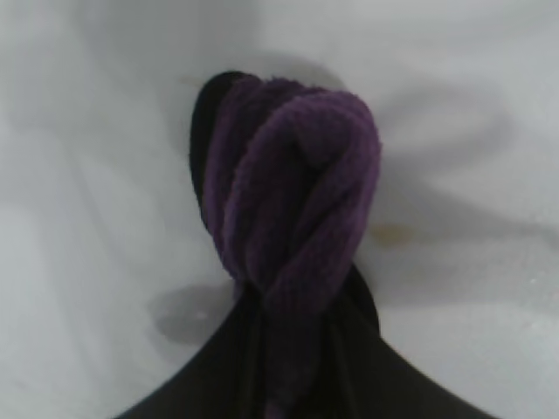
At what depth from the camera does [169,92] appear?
5.52 inches

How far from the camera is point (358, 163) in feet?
0.331

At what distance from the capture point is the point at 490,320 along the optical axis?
0.411ft

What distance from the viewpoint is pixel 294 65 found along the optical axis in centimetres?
12.8

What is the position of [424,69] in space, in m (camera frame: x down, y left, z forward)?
(-0.034, -0.037, 0.118)

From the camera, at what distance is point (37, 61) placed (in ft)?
0.493

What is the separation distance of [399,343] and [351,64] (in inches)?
3.21

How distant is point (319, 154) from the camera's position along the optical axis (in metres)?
0.103

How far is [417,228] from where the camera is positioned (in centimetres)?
12.6

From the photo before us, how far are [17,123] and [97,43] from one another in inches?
1.71

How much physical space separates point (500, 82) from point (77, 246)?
0.477 feet

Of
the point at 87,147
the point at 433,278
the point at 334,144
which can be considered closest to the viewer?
the point at 334,144

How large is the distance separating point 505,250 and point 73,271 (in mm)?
144

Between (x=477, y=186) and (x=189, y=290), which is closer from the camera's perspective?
(x=477, y=186)

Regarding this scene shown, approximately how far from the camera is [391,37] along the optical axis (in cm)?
11.9

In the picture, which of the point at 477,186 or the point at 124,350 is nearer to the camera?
the point at 477,186

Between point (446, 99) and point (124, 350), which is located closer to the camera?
point (446, 99)

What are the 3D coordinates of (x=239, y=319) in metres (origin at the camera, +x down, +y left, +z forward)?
(0.026, 0.009, 0.096)

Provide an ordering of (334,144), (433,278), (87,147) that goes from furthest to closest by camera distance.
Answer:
(87,147), (433,278), (334,144)

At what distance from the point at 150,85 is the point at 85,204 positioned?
0.163 ft

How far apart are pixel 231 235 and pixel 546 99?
0.084m

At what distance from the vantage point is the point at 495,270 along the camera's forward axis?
0.121m

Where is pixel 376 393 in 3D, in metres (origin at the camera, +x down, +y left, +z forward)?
(0.030, -0.014, 0.069)
